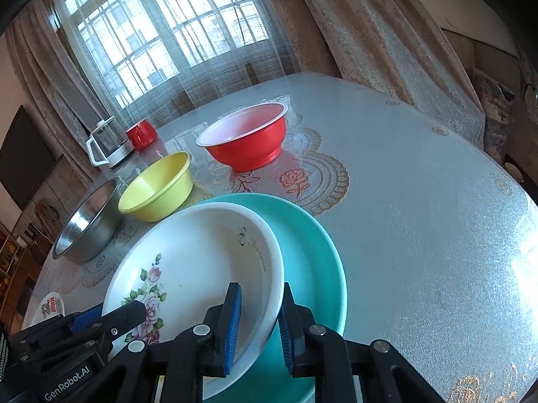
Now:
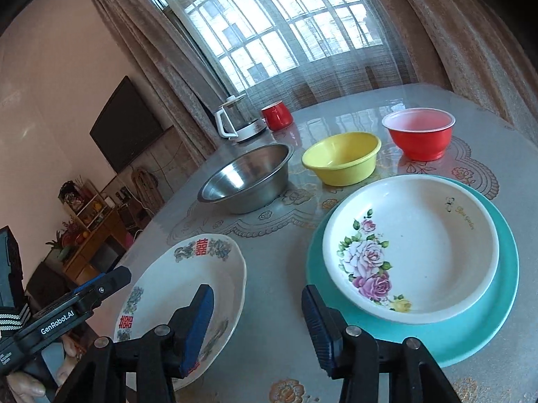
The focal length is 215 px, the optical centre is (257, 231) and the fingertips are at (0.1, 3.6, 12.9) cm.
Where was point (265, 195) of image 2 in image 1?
[100, 239]
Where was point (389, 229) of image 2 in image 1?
[172, 277]
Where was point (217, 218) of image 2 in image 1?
[74, 266]
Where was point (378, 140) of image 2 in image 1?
[188, 160]
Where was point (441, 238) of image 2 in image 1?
[223, 283]
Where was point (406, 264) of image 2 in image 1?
[178, 320]
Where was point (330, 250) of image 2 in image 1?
[110, 310]
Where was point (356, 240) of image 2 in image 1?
[141, 293]
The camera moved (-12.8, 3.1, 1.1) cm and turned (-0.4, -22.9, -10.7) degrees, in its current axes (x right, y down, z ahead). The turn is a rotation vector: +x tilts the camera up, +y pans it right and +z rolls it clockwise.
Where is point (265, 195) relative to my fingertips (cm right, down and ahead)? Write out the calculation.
In image 1: (100, 239)
Lens distortion: too large to triangulate
Depth ≈ 30.8 cm
Right of the camera = (x - centre x) * depth / focal length = (265 - 257) * 30.8 / 215 = 1.1 cm
Down from the camera = (y - centre y) * depth / focal length = (195 - 231) * 30.8 / 215 = -5.2 cm
Offset = (right, down, depth) - fingertips = (1.1, -5.2, 30.8) - (0.1, 3.6, 12.9) = (1.0, -8.8, 17.9) cm
Between the fingers? no
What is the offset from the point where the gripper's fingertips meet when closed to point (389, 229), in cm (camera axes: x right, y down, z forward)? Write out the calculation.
In image 1: (172, 277)
Lens distortion: too large to triangulate
Depth ≈ 17.1 cm
Right of the camera ≈ 12.1 cm
Down from the camera ≈ -0.2 cm
Offset = (right, down, depth) - fingertips = (12.1, -0.2, 17.1) - (0.1, 3.6, 12.9) = (12.0, -3.8, 4.2) cm
Between the fingers? no
